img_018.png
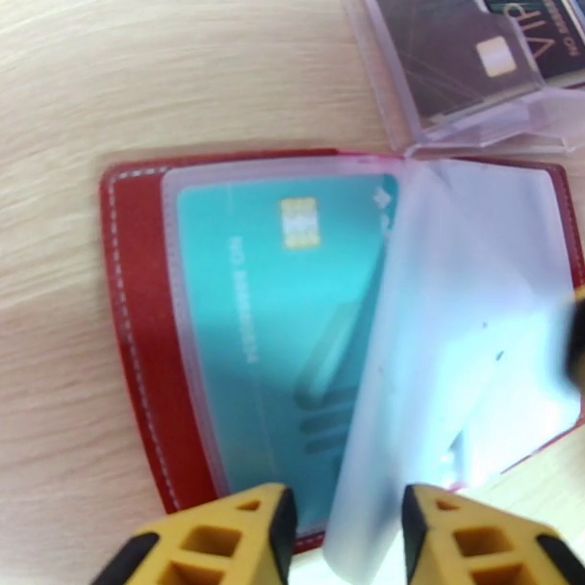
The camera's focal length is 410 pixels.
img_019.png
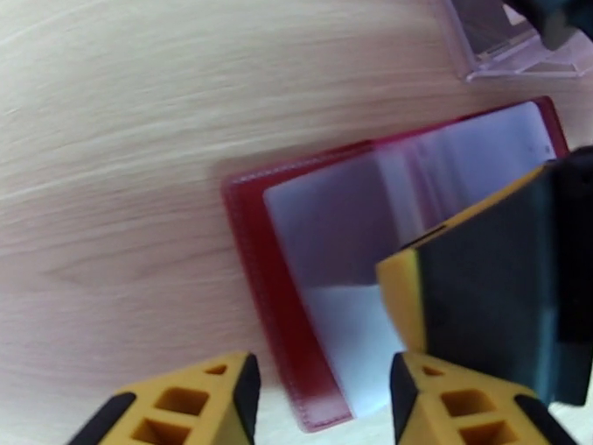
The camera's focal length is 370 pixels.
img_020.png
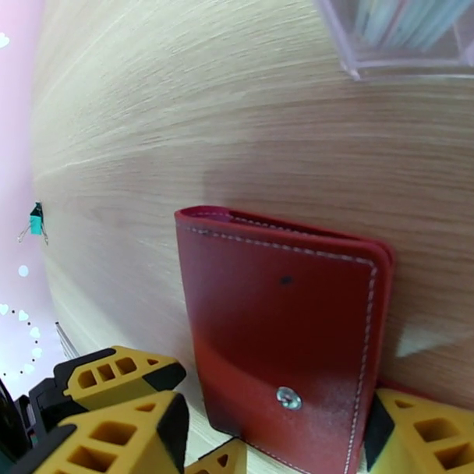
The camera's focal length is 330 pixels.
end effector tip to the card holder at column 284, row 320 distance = 1.1 inches.
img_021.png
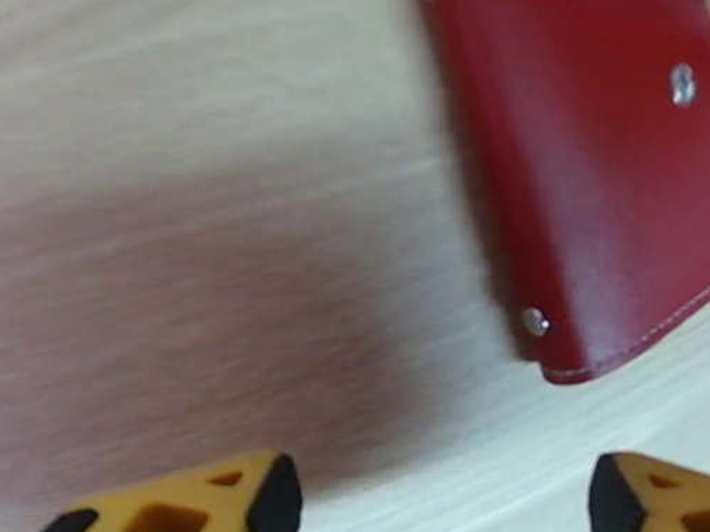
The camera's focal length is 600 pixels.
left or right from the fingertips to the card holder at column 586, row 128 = Right.
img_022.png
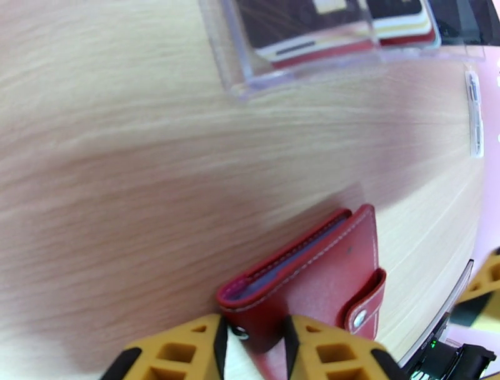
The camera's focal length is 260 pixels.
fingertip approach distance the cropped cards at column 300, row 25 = 0.8 inches.
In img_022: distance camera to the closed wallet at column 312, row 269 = 3.6 inches.
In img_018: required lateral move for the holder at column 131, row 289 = Left.
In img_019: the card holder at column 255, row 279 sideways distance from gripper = Left by 1.0 inches.
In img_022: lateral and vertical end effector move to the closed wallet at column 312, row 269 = Right by 0.8 inches, up by 0.7 inches.
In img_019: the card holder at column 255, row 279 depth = 5.2 inches.
